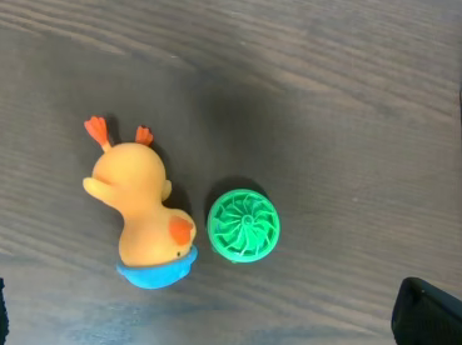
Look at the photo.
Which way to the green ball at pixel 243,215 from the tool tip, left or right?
right
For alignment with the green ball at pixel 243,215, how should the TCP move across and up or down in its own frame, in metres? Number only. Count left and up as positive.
(-0.035, -0.091)
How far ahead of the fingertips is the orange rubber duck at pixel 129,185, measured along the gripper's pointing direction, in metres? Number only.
0.163
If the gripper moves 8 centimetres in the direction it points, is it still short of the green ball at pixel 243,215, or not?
Yep.
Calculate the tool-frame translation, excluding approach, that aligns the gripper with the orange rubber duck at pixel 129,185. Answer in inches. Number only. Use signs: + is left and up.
(1.7, -2.5)
